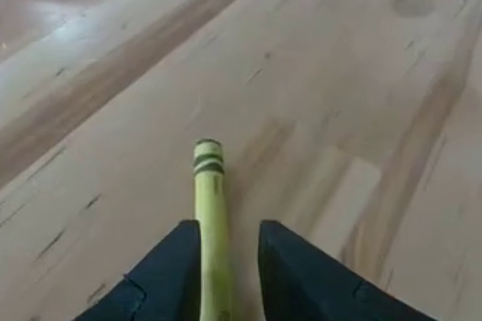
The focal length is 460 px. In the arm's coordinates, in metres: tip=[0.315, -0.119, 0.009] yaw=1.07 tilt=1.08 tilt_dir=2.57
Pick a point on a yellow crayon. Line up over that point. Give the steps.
Yellow crayon: at (213, 267)
Going straight down, the gripper lands at: (228, 265)
Offset right in the image ≈ -0.004 m
Offset up in the image ≈ -0.001 m
Image right, in the arm's axes = (cos(yaw), sin(yaw)) = (cos(1.07), sin(1.07)) = (0.480, 0.877)
Image up, in the arm's axes = (-sin(yaw), cos(yaw)) = (-0.877, 0.480)
Move = offset right × image right + offset up × image up = -0.004 × (0.480, 0.877) + (-0.001) × (-0.877, 0.480) = (-0.001, -0.004) m
New position = tip + move = (0.315, -0.119) + (-0.001, -0.004) = (0.314, -0.123) m
Distance to move = √((-0.001)² + (-0.004)²) = 0.004 m
Lined up to begin with (within 0.02 m)? 0.004 < 0.02, so yes
